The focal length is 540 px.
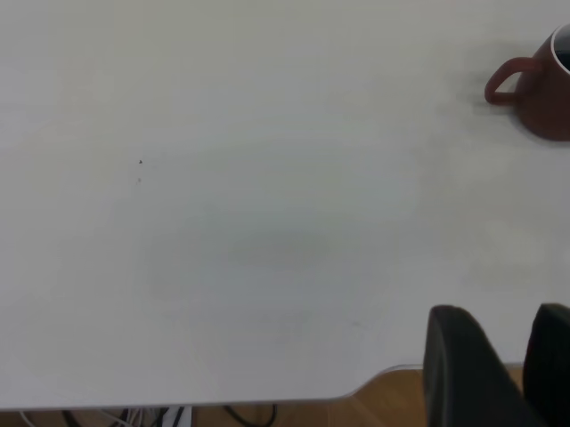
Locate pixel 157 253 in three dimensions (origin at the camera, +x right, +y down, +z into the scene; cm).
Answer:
(-12.1, 3.0, 49.5)

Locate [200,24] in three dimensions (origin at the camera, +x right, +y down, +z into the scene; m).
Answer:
(-0.100, -0.218, 0.611)

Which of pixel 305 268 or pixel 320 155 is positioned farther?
pixel 320 155

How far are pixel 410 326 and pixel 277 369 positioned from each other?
0.388 ft

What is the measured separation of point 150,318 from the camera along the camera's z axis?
0.47 metres

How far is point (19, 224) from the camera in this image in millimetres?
507

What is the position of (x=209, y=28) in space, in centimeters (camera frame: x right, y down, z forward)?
(-9.0, -21.4, 60.9)

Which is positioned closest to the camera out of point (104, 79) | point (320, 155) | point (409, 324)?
point (409, 324)

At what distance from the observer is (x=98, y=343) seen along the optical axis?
460mm

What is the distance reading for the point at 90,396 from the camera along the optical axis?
1.452ft

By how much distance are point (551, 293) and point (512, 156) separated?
0.460 feet

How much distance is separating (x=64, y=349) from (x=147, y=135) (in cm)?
21.7

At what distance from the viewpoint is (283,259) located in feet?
1.61

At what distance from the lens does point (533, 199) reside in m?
0.52

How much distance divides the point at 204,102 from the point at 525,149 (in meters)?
0.33

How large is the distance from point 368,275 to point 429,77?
0.23 m

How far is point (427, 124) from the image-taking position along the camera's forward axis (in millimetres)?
555

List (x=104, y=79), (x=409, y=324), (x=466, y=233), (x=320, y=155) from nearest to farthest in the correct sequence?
(x=409, y=324) → (x=466, y=233) → (x=320, y=155) → (x=104, y=79)

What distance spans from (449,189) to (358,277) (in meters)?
0.13

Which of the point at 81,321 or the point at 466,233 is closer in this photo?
the point at 81,321

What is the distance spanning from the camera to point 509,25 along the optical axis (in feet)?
2.01

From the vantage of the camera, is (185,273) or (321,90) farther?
(321,90)

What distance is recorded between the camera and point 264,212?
51.2 centimetres
